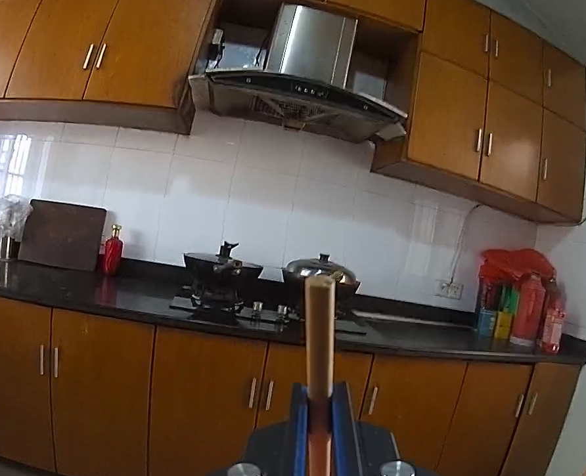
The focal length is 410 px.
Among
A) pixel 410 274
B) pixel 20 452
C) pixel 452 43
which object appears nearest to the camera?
pixel 20 452

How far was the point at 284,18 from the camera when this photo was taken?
1543 millimetres

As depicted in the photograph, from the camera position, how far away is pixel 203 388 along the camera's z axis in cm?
124.5

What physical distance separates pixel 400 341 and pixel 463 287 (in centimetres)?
78.7

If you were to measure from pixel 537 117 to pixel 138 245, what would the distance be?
1.998 metres

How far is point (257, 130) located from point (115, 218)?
76.0cm

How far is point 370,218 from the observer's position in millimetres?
1923

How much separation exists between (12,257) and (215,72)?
4.060 feet

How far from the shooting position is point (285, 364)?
129.2cm

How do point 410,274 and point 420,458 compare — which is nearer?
point 420,458

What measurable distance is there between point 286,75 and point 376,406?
124.1 centimetres

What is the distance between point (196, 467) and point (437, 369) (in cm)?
96.4

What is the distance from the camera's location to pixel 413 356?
1.368 metres

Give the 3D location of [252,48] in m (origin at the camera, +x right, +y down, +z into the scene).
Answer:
(-0.206, -0.933, 1.825)

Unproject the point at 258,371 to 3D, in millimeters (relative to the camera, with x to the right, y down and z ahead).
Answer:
(-117, 438, 1277)

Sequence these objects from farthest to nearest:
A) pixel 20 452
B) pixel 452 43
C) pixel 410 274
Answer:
pixel 410 274, pixel 452 43, pixel 20 452

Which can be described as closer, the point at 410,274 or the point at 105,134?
the point at 105,134

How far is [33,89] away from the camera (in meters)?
1.321

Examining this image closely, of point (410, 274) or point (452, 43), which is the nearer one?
point (452, 43)

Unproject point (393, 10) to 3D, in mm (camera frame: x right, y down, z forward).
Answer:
(421, -1028, 1557)

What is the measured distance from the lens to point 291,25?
5.077 feet

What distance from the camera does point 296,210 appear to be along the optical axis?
186.3 centimetres

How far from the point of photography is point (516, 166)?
1665 millimetres
